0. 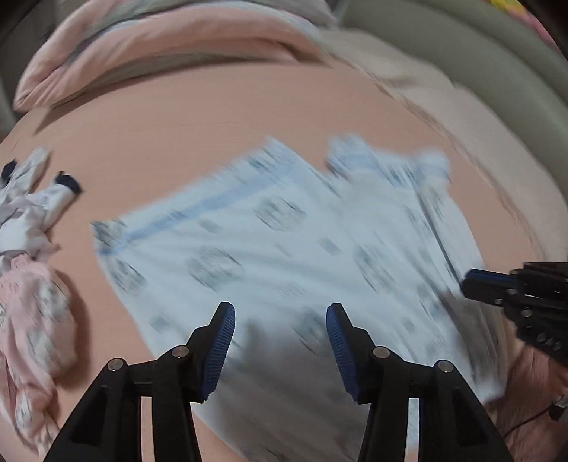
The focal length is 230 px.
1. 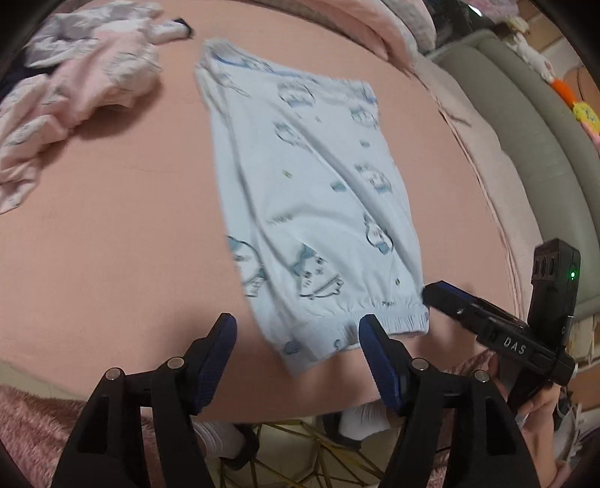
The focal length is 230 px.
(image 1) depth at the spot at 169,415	4.5 cm
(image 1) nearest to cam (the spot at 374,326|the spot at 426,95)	The spot at 374,326
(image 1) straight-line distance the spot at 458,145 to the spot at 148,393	53.5 cm
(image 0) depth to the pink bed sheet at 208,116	21.1 cm
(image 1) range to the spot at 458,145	33.9 cm
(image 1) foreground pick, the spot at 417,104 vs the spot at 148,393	The spot at 148,393
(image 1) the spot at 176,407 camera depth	4.8 cm
